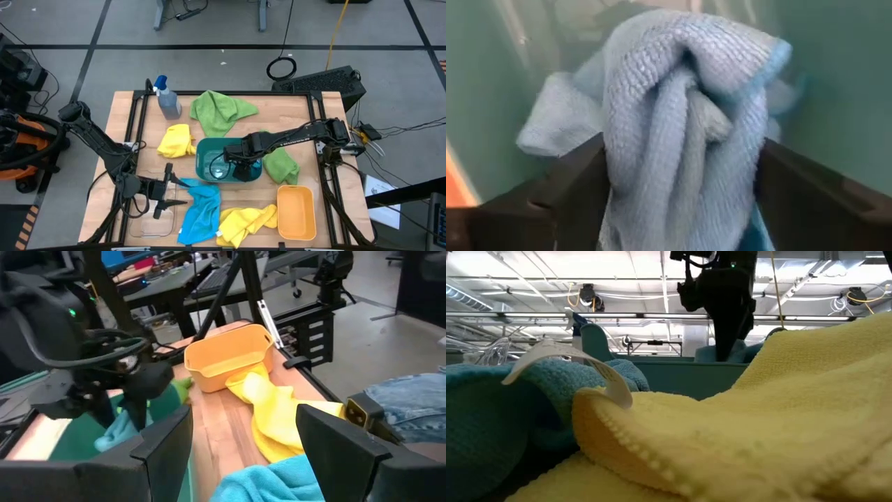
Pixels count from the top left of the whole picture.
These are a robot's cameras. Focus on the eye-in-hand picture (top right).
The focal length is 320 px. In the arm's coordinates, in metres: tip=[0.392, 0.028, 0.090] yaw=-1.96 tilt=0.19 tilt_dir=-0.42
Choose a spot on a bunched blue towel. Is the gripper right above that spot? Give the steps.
Bunched blue towel: at (681, 128)
Where the gripper would land: (683, 144)
Gap right in the image ≈ -0.004 m
Gap up in the image ≈ 0.011 m
Image right, in the arm's axes = (cos(yaw), sin(yaw)) = (cos(-1.96), sin(-1.96)) = (-0.379, -0.925)
Image up, in the arm's axes = (-sin(yaw), cos(yaw)) = (0.925, -0.379)
Move = gap right × image right + gap up × image up = -0.004 × (-0.379, -0.925) + 0.011 × (0.925, -0.379) = (0.012, 0.000) m
Target = tip + move = (0.392, 0.028) + (0.012, 0.000) = (0.404, 0.028) m
Length of the move = √(0.012² + 0.000²) = 0.012 m
Lined up (within 0.02 m)? 0.012 < 0.02, so yes
